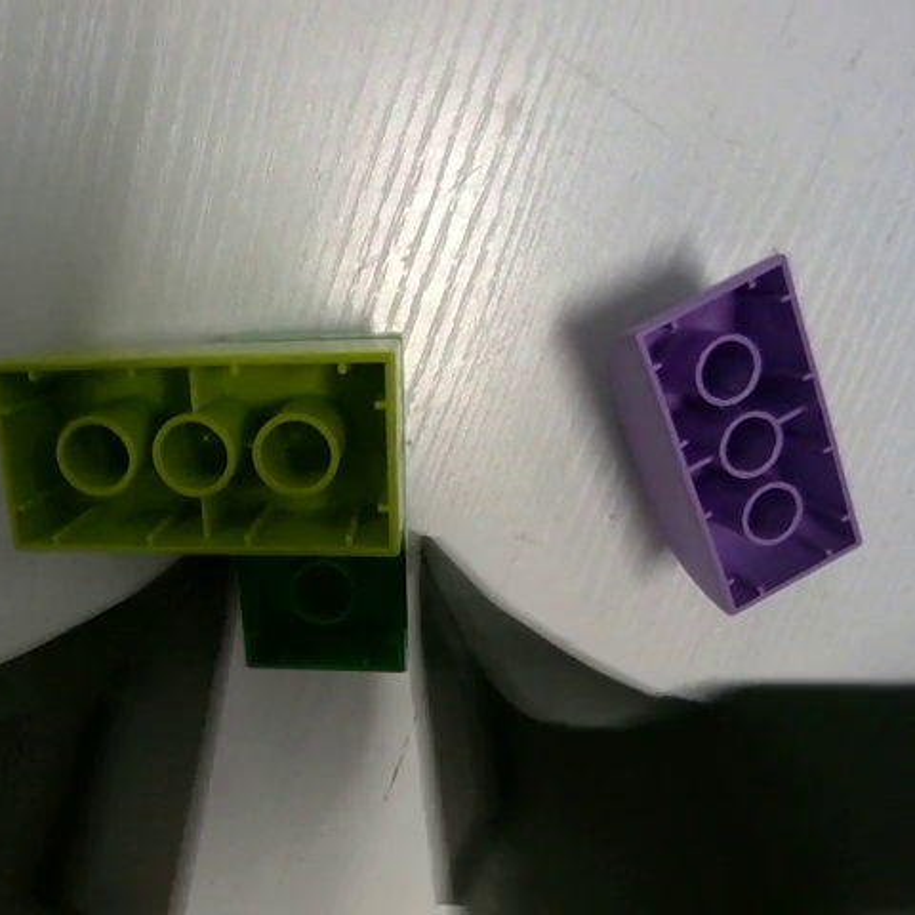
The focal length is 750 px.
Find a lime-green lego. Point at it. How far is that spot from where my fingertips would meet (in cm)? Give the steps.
Where the fingertips would meet: at (319, 552), depth ≈ 14.9 cm
Lime-green lego: at (256, 448), depth ≈ 11.6 cm
Ahead = object depth − fingertip depth = 11.6 − 14.9 = -3.3 cm
Right of the fingertips ≈ -0.8 cm
Down from the fingertips ≈ -2.0 cm
Distance = √(ahead² + right² + down²) = √((-3.3)² + (-0.8)² + (-2.0)²) = 3.9 cm
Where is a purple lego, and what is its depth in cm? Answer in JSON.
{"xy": [721, 401], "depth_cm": 13.7}
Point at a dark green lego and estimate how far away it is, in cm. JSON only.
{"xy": [315, 610], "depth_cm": 14.1}
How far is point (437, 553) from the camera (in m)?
0.135
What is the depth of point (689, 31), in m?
0.139
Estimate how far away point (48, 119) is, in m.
0.125
